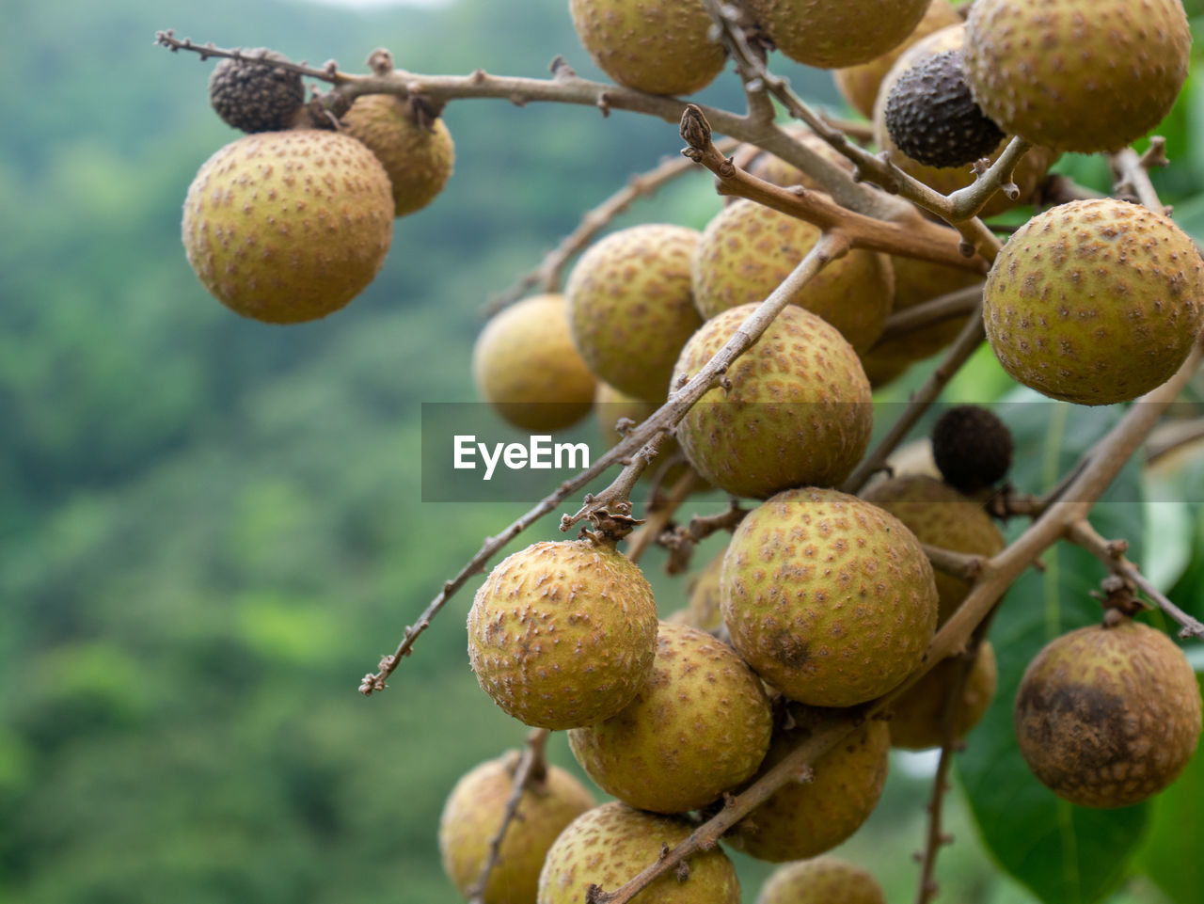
In the real world, how wide is the round yellow-brown fruit near (829, 597), in cm? Format: JSON
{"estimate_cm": 2.5}
